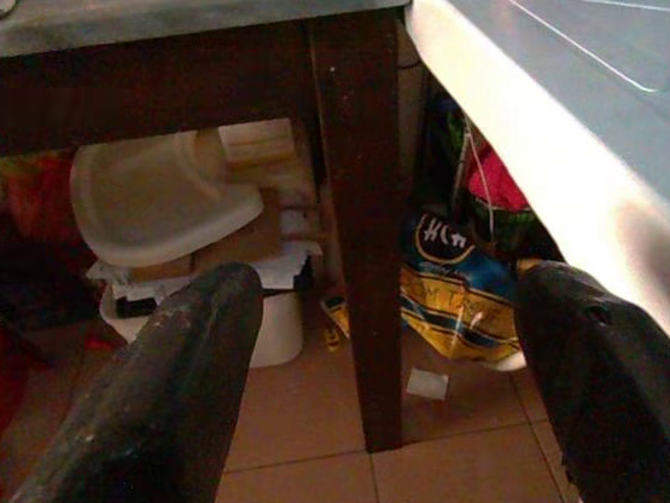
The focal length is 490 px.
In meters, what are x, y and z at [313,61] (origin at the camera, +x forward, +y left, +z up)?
(0.360, 0.016, 0.139)

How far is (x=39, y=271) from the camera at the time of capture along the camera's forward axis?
0.982 metres

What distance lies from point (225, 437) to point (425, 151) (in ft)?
3.477

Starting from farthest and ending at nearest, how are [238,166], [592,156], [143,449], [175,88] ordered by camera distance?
1. [238,166]
2. [175,88]
3. [592,156]
4. [143,449]

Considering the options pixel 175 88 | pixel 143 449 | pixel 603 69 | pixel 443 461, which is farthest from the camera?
pixel 443 461

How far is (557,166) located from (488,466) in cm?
74.0

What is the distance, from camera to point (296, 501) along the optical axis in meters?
0.773

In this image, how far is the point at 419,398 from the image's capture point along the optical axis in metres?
0.874

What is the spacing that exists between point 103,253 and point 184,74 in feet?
1.794

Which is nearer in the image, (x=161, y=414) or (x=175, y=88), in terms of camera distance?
(x=161, y=414)

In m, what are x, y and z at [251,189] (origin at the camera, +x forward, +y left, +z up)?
(0.869, 0.146, 0.109)

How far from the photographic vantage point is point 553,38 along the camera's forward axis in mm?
219

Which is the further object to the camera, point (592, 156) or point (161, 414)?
point (592, 156)

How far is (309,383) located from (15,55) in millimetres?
718

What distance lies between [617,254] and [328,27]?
271 mm

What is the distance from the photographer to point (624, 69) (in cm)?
18.3

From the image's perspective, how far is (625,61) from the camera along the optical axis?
0.190 m

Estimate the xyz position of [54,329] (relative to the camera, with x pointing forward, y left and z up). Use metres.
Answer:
(1.065, 0.602, -0.168)

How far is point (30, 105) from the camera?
36.4 centimetres

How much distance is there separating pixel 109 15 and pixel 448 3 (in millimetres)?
213

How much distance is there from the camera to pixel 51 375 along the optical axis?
0.977 metres

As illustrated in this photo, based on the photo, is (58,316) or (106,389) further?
(58,316)

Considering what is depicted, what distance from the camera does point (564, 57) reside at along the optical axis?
0.201 m
